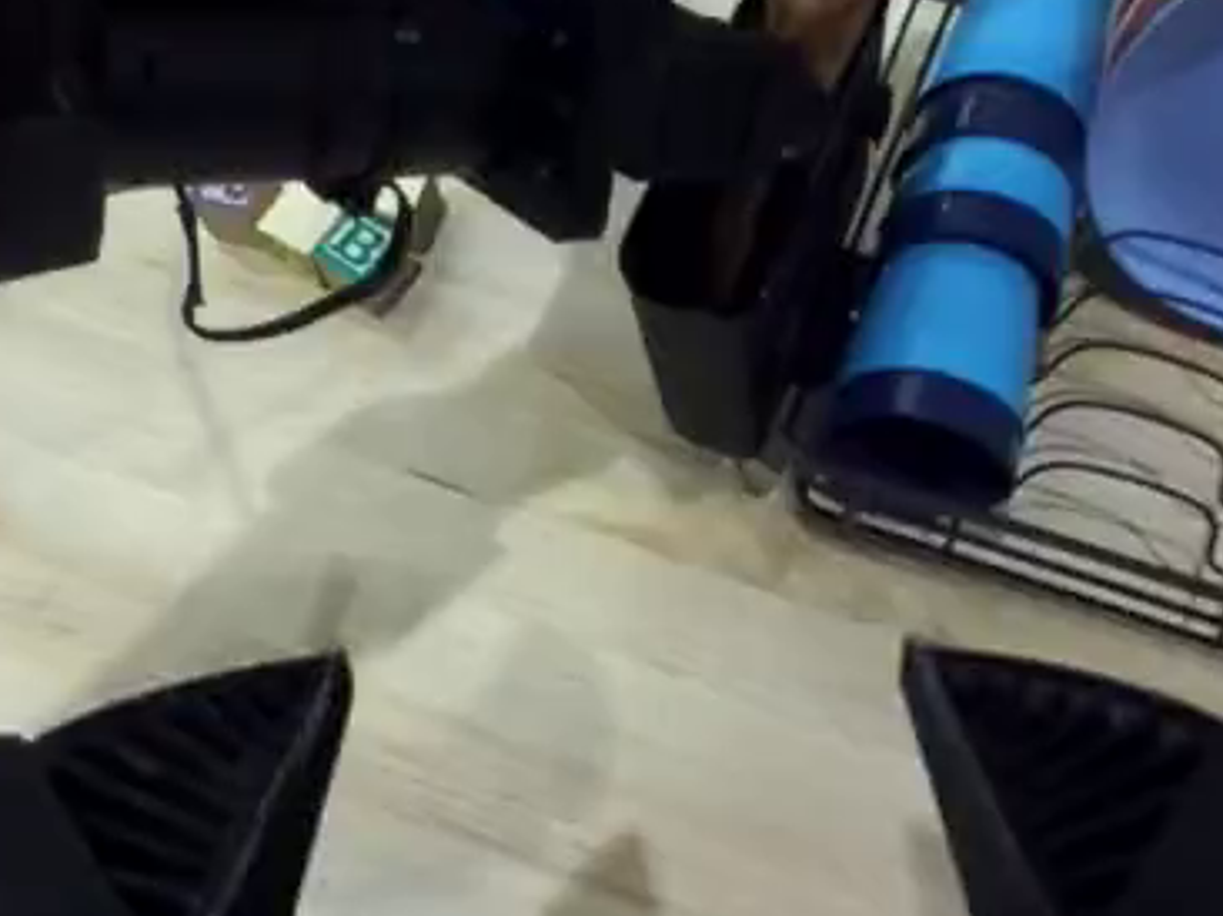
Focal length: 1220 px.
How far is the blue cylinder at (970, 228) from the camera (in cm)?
45.8
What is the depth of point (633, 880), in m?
0.47
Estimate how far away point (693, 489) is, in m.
0.52
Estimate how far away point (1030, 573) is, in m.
0.50
